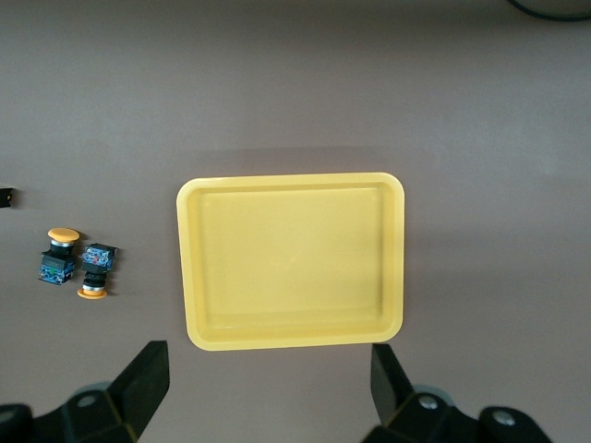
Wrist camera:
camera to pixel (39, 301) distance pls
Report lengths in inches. That's 21.8 inches.
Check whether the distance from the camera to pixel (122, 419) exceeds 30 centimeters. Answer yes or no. No.
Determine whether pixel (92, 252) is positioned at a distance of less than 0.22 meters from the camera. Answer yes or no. No.
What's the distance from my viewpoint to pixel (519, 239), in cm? Approximately 57.9 centimeters.
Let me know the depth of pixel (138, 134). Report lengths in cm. 52.8 centimeters from the camera.
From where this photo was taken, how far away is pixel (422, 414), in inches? It's roughly 3.9 inches from the lens.
